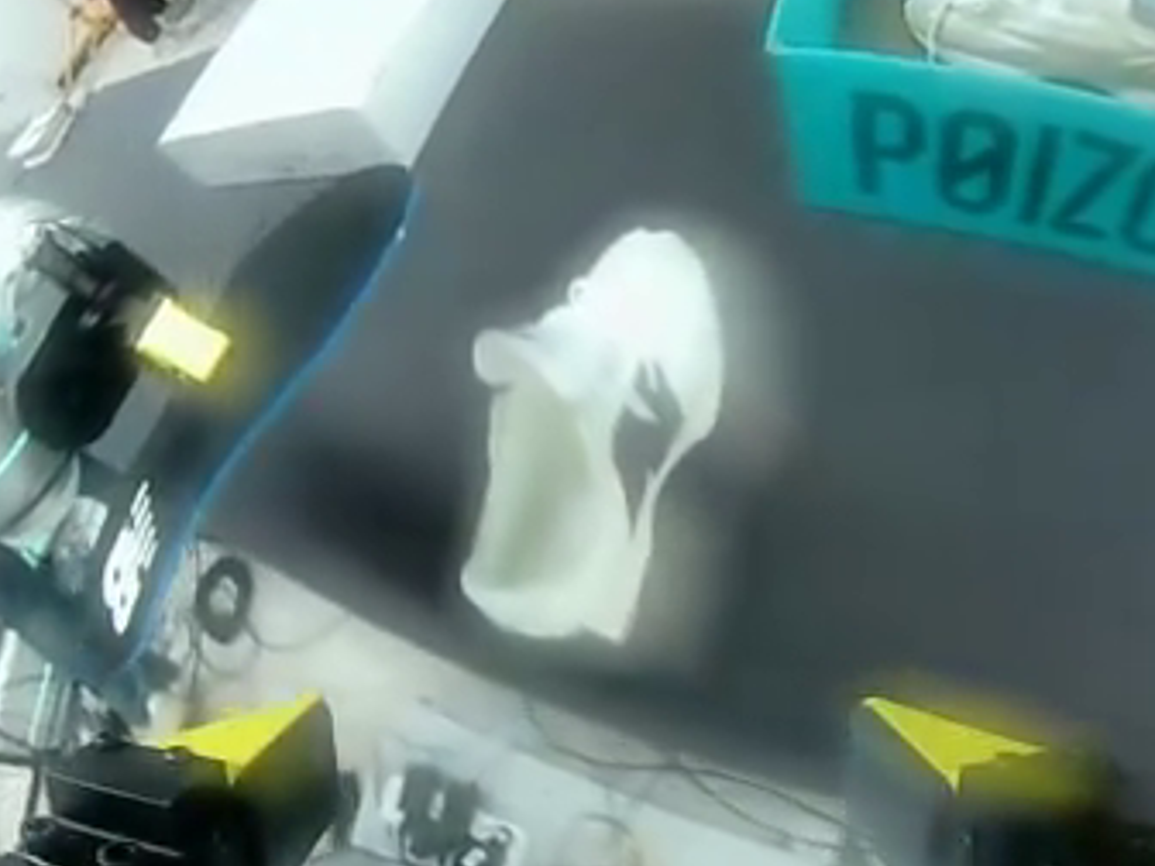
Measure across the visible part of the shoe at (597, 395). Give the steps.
Physical size: about 25.4 cm
Endpoints: (583, 633), (606, 252)
Apparent size = sqrt((606 - 583)^2 + (633 - 252)^2) = 382 px
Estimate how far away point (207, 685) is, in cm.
150.2
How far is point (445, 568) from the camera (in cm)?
52.1
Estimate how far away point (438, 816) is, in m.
1.076
